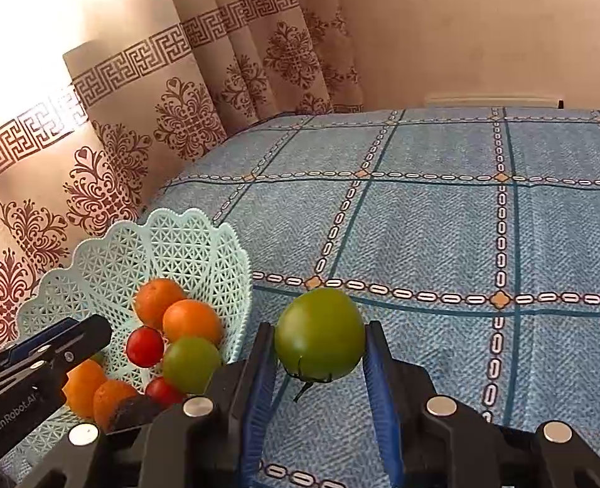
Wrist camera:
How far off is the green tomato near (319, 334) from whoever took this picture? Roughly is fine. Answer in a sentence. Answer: From the lens, the green tomato near (319, 334) is about 11 centimeters away.
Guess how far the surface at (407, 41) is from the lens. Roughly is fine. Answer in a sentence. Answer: The image puts the surface at (407, 41) at a depth of 91 centimeters.
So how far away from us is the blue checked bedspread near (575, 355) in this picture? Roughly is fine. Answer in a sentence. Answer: From where the picture was taken, the blue checked bedspread near (575, 355) is about 17 centimeters away.
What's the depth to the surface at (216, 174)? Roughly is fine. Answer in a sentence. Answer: The surface at (216, 174) has a depth from the camera of 43 centimeters.
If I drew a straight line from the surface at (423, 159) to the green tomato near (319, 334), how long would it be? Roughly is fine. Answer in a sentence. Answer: A string stretched from the surface at (423, 159) to the green tomato near (319, 334) would measure 28 centimeters.
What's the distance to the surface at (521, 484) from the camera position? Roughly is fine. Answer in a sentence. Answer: From the viewpoint of this photo, the surface at (521, 484) is 6 centimeters away.
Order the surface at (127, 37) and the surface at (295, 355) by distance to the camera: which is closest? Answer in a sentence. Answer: Comparing the surface at (127, 37) and the surface at (295, 355), the smaller distance from the camera belongs to the surface at (295, 355).
